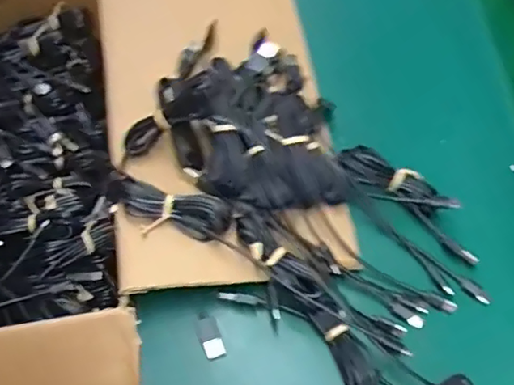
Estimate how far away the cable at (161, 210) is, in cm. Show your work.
Edges: (107, 191), (231, 223)
Physical size: about 10.0 cm
Size in the image = sqrt((231 - 107)^2 + (223 - 191)^2) = 128 px
Focal length: about 610 px
Distance from the camera = focal length * physical size / size in the image = 610 * 10.0 / 128 = 47.7 cm
